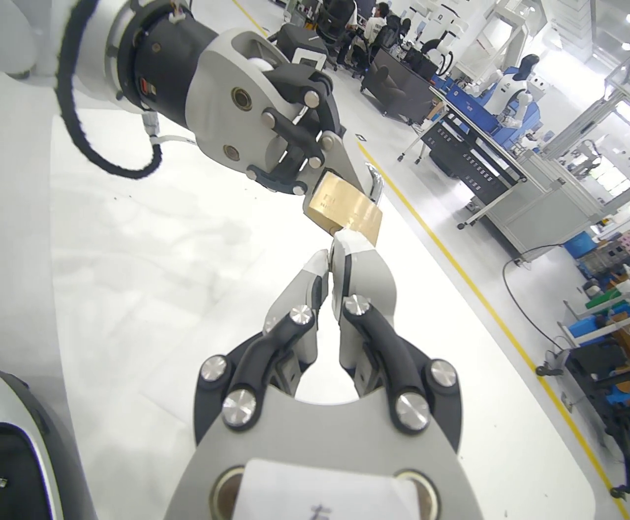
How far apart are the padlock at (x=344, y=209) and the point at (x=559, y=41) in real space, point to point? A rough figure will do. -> 24 feet
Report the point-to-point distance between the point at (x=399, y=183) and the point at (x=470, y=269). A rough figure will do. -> 3 feet
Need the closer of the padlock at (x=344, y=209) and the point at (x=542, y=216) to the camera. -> The padlock at (x=344, y=209)
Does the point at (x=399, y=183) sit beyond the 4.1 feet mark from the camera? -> Yes
